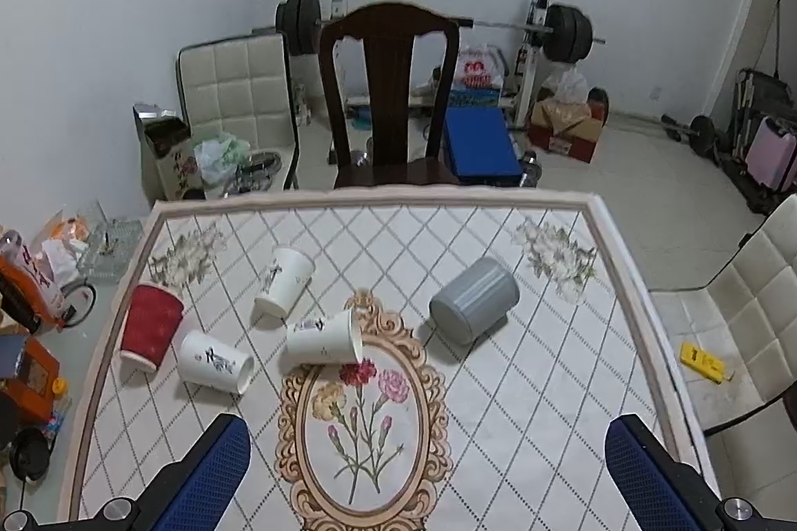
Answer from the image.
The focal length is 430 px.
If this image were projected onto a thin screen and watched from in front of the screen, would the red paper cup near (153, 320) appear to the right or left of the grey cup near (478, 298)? left
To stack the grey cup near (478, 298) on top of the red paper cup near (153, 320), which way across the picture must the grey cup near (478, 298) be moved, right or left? left
